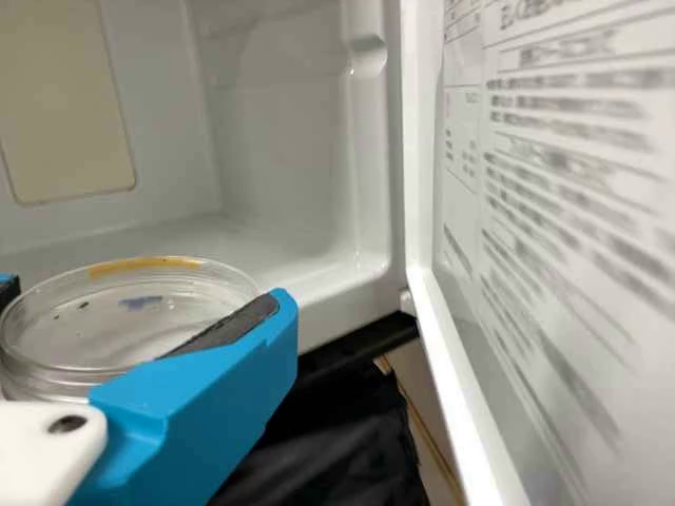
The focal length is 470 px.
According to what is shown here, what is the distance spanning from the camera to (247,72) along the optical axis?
15.47 inches

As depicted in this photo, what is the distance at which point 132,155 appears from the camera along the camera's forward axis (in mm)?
446

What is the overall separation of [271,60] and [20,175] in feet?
0.765

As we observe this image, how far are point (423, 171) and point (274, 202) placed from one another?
0.566 feet

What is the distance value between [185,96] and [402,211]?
0.915 feet

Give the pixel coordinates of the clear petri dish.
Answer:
[89, 332]

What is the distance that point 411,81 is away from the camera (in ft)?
0.836

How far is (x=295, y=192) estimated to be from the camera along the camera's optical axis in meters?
0.376

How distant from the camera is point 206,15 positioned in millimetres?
421

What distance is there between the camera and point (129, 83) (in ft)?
1.403

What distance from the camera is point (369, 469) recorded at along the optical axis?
27.7 cm

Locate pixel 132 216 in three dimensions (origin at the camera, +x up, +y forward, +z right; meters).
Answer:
(0.034, 0.459, -0.197)

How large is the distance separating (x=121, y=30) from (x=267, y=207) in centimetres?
19.7

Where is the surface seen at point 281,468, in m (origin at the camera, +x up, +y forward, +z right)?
(-0.126, 0.279, -0.033)

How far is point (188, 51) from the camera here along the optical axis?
0.449 metres

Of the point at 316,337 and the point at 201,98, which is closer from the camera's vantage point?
the point at 316,337

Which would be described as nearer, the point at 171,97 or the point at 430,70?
the point at 430,70
